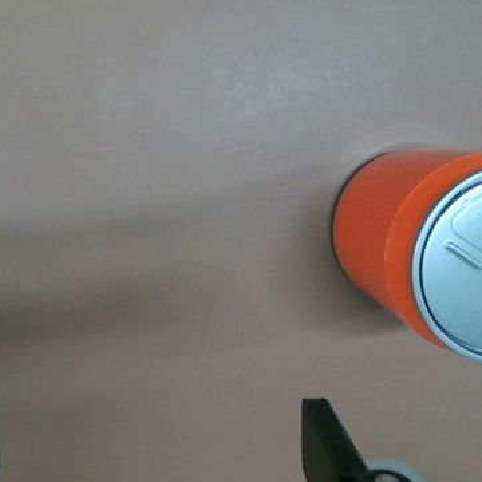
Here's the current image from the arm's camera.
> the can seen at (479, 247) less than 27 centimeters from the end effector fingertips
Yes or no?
no
